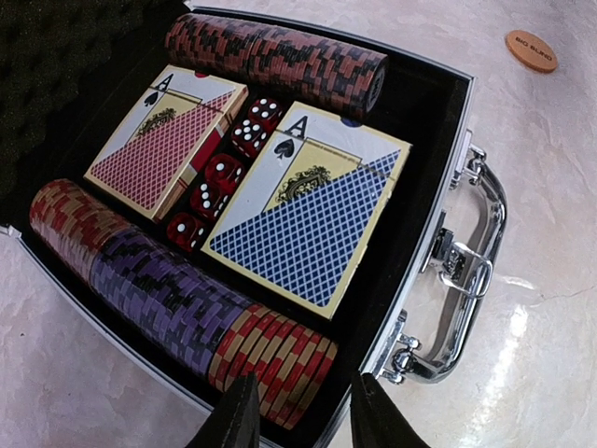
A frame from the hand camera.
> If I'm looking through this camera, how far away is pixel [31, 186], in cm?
The z-distance from the camera to pixel [31, 186] is 15.1 cm.
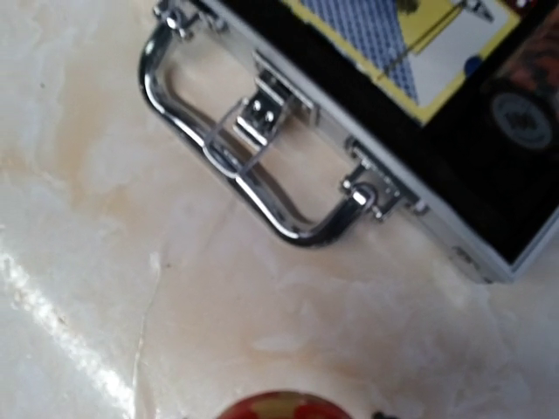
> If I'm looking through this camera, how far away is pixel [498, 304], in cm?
The z-distance from the camera to pixel [498, 304] is 16.5 cm.
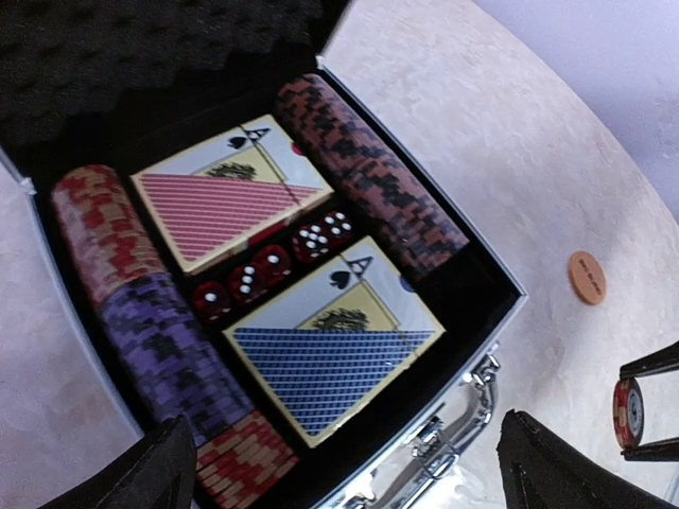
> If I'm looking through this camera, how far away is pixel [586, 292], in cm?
The z-distance from the camera to pixel [586, 292] is 26.1 cm.
